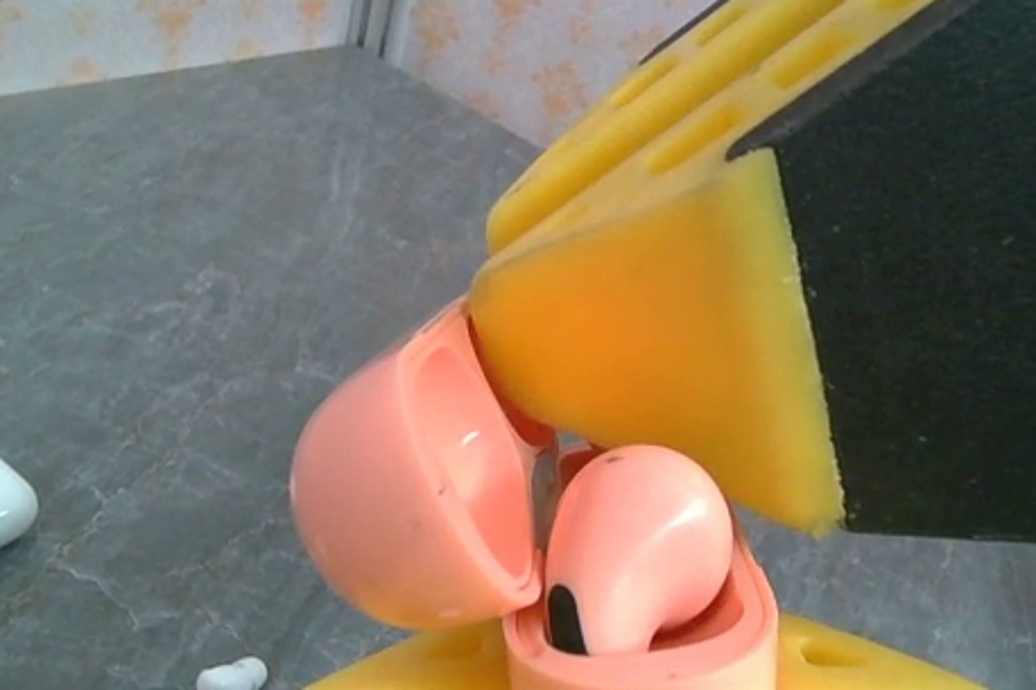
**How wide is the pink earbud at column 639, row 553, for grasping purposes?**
14 mm

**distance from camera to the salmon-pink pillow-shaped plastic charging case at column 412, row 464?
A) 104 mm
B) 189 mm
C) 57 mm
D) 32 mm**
C

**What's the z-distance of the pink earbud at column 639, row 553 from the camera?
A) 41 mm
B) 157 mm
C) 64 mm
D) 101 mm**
C

